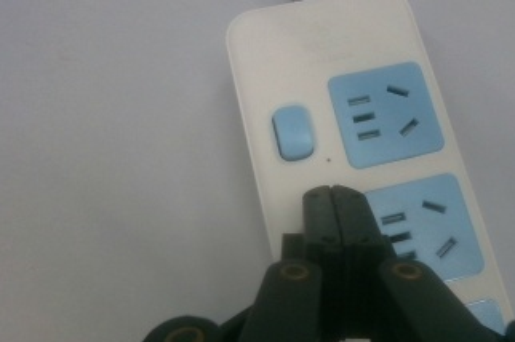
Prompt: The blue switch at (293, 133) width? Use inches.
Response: 0.5

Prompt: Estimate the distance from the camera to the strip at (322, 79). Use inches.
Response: 4.7

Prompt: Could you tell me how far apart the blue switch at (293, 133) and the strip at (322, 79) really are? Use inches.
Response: 0.9

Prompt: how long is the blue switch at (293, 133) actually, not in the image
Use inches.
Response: 0.7

